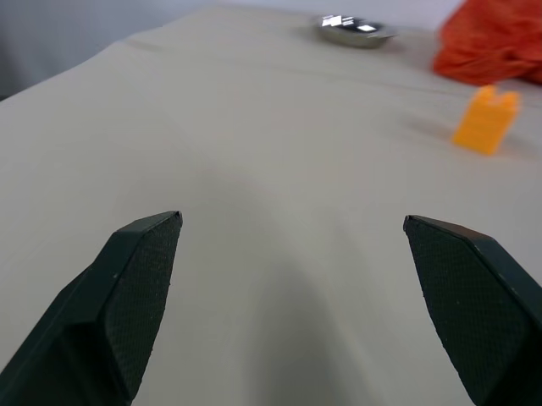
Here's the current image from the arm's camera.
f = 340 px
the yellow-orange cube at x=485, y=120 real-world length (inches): 1.9
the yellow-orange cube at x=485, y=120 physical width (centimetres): 3.3
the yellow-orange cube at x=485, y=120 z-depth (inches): 9.9
